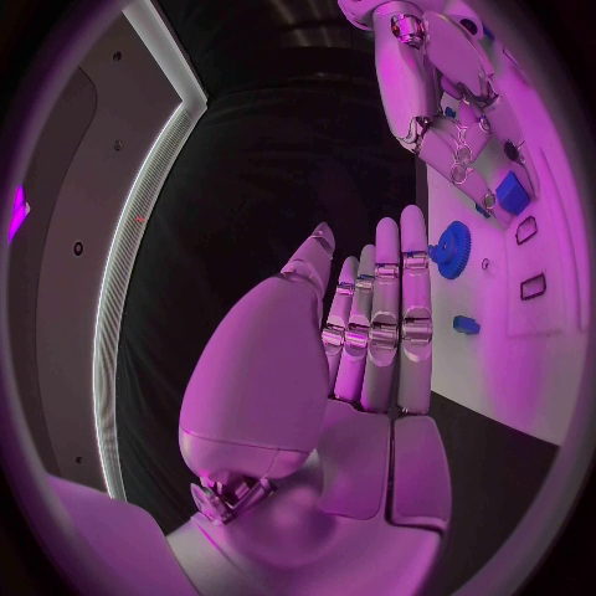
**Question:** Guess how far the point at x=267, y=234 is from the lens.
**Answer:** About 669 mm from the camera.

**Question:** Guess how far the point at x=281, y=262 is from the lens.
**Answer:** About 644 mm from the camera.

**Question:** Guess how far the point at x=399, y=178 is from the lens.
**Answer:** About 612 mm from the camera.

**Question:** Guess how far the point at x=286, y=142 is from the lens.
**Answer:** About 715 mm from the camera.

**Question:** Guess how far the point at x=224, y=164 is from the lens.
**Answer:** About 761 mm from the camera.

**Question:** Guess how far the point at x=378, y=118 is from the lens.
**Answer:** About 667 mm from the camera.

